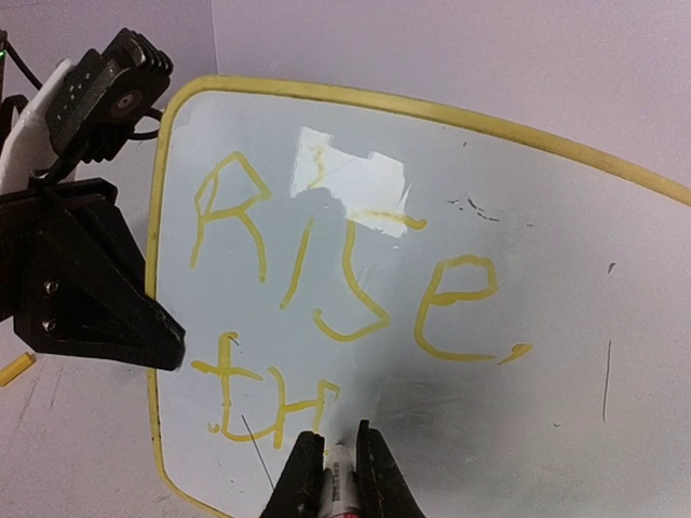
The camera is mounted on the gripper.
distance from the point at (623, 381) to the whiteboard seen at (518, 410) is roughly 4.2 cm
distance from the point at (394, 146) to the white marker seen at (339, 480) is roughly 9.2 cm
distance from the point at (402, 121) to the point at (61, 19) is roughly 58.6 cm
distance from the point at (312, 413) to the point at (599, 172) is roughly 13.2 cm
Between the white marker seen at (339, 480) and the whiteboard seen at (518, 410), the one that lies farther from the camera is the whiteboard.
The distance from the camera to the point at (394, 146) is 10.7 cm.
